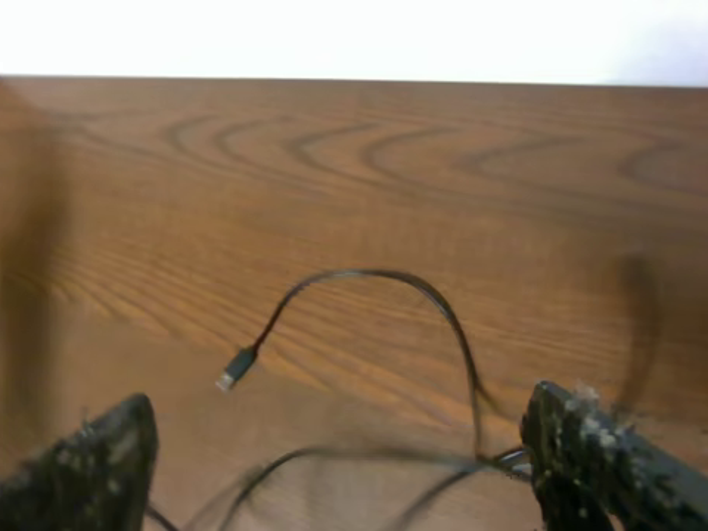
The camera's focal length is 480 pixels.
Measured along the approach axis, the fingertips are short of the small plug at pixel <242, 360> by 30 cm.
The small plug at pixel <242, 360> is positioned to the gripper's left.
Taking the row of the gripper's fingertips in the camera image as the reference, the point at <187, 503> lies below it.
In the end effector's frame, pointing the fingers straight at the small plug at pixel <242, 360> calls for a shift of 8 cm left and 20 cm down.
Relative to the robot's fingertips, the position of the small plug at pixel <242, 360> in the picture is higher.
